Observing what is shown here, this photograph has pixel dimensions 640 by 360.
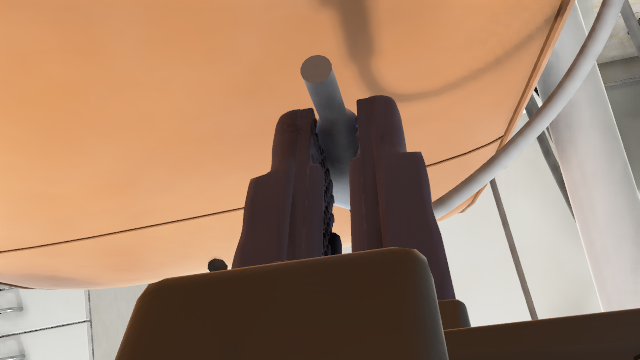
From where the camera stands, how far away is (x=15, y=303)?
1.236m

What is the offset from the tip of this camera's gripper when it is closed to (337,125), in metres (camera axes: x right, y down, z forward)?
(-0.002, -0.004, -0.019)

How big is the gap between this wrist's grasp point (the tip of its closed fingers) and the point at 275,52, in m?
0.087

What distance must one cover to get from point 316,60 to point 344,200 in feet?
0.196

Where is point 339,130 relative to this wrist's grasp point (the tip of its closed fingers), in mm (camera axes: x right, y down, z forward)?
(-2, -2, -17)

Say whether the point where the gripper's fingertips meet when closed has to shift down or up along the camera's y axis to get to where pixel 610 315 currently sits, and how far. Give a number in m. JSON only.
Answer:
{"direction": "down", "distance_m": 0.027}

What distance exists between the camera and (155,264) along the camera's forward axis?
488 millimetres

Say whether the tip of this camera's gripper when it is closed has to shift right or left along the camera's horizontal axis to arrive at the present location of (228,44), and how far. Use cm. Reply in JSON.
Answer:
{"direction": "left", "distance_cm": 4.3}

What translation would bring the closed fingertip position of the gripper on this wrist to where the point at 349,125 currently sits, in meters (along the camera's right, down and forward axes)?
(0.001, -0.004, -0.016)

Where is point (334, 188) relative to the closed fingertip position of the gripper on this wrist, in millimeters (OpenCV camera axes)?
(-2, 13, 11)

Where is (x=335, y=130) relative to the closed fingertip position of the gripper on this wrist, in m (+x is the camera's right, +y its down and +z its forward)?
(-0.003, -0.002, -0.017)

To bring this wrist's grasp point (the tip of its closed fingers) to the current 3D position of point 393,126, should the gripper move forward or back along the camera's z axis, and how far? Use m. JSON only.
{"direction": "back", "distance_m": 0.024}

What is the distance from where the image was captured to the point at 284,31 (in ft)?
0.713

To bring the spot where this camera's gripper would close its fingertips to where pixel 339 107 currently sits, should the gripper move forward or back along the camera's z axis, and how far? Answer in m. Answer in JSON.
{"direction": "back", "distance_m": 0.025}

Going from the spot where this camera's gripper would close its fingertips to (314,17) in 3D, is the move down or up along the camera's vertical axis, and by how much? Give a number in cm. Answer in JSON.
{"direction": "up", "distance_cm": 5.2}

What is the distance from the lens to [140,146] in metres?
0.283

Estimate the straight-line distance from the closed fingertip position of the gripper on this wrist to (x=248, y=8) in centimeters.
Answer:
7.6

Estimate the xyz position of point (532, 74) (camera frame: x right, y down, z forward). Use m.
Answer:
(0.119, -0.059, 0.308)
